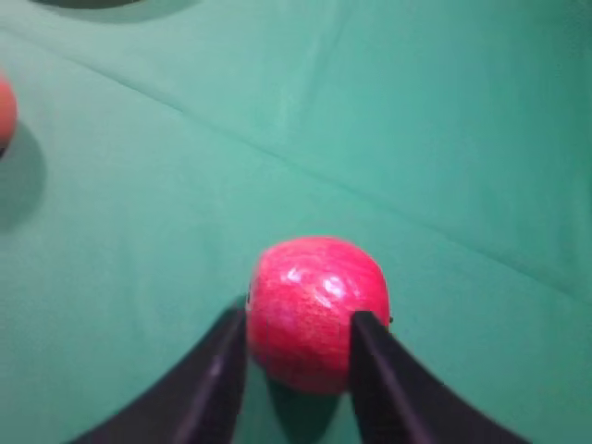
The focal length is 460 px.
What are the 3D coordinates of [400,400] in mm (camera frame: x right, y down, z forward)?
(18, 31, 78)

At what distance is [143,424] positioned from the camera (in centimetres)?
7.0

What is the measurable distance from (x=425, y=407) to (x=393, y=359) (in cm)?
1.6

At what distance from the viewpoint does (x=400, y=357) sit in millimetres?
93

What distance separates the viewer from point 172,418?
0.234 feet

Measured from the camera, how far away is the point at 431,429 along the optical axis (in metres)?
0.068

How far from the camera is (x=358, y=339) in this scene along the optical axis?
106 millimetres

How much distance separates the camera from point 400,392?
80 millimetres

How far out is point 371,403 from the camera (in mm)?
97

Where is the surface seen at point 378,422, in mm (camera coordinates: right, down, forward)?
(17, 41, 91)

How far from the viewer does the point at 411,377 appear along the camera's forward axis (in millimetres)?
85
